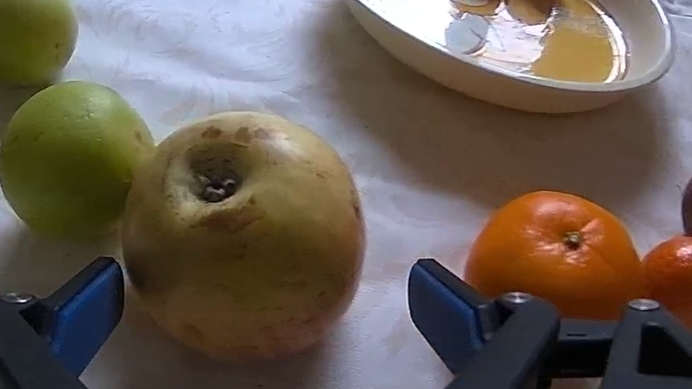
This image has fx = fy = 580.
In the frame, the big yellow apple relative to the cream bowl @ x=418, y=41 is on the left.
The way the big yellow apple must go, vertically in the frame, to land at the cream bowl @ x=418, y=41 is up.
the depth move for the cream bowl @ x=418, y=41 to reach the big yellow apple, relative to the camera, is closer
